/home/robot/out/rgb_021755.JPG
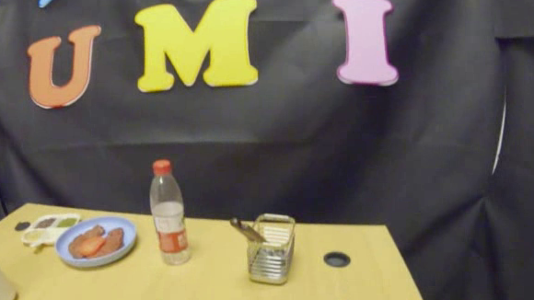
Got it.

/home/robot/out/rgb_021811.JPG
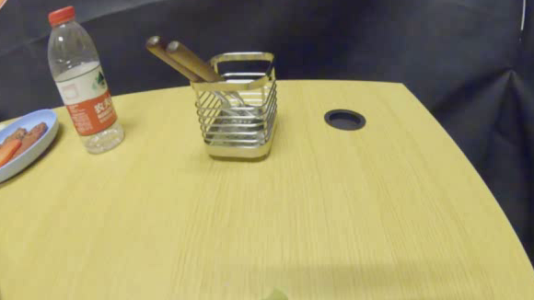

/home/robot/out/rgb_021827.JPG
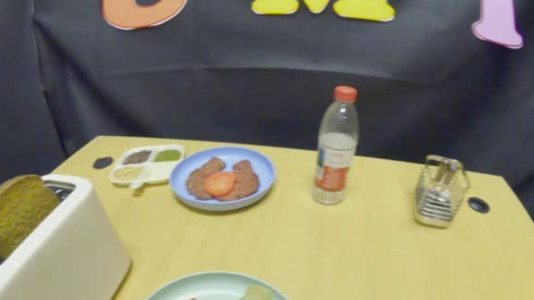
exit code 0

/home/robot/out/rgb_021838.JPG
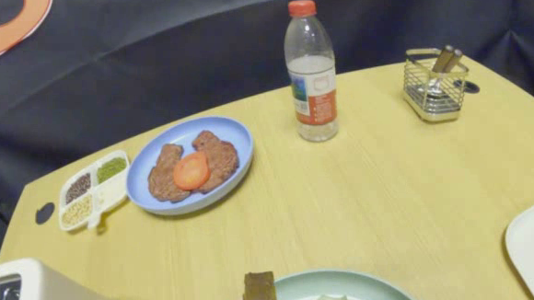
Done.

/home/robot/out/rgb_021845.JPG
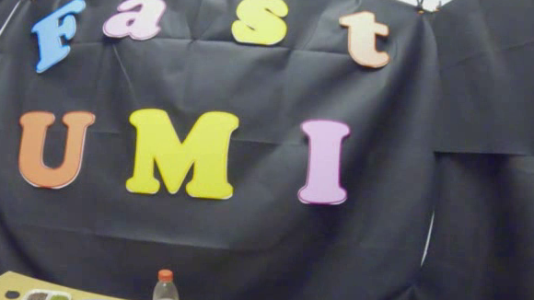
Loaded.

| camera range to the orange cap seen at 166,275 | 560 mm |
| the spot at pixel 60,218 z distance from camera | 832 mm |
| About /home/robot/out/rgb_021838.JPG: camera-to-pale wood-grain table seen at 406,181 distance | 352 mm |
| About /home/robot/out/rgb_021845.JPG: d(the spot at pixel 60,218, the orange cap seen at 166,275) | 582 mm |
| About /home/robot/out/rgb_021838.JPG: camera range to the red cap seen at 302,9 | 319 mm |
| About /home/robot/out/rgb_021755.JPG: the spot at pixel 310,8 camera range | 711 mm |
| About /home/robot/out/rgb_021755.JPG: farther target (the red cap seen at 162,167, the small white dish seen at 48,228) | the small white dish |
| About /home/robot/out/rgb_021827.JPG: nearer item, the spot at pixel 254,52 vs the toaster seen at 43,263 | the toaster seen at 43,263 |
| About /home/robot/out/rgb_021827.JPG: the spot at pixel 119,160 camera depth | 666 mm |
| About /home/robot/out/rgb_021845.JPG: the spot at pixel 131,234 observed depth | 878 mm |
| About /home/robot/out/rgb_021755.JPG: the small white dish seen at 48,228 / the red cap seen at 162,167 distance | 476 mm |
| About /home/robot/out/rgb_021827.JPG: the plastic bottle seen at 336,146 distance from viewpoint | 471 mm |
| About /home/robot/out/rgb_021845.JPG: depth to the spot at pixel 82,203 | 863 mm |
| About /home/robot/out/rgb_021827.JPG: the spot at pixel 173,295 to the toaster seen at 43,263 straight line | 173 mm |
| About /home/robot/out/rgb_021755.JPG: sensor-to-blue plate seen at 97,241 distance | 567 mm |
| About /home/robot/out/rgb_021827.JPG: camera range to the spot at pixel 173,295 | 313 mm |
